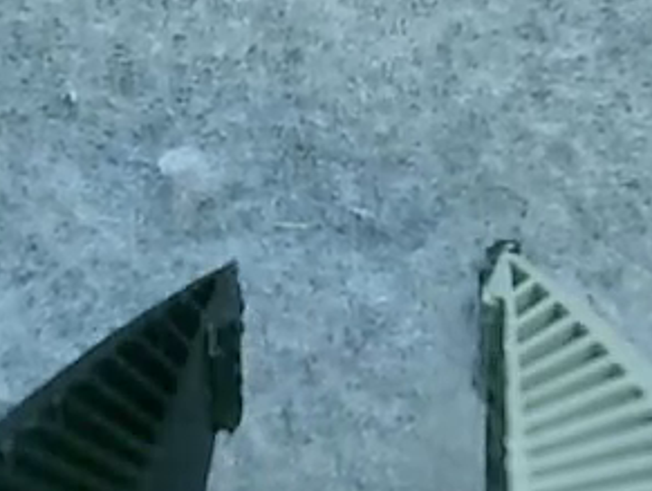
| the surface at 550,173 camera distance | 14.1 centimeters |
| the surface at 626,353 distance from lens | 10.9 centimeters |
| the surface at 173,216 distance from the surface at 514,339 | 5.4 centimeters |
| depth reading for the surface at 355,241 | 14.4 centimeters |
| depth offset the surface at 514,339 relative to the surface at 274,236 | -3.0 centimeters |
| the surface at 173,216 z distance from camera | 14.4 centimeters |
